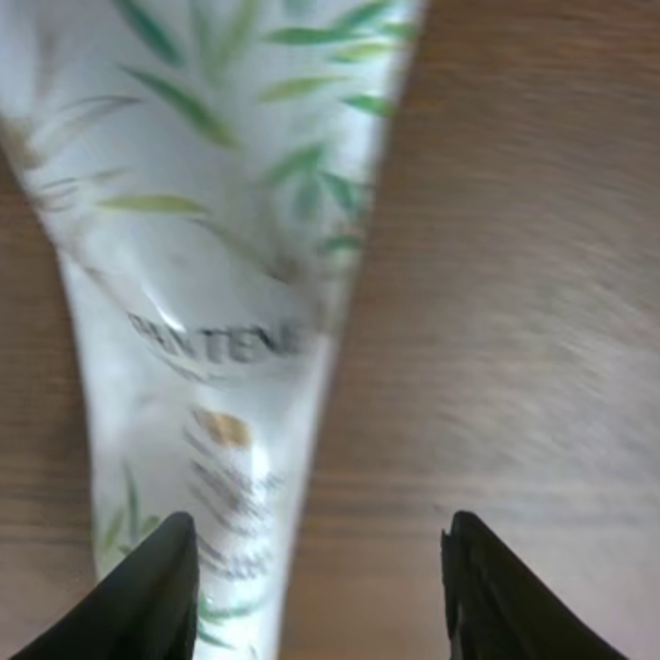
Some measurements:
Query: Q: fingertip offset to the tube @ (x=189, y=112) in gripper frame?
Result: 0.8 in to the left, 2.5 in up and 1.5 in forward, gripper frame.
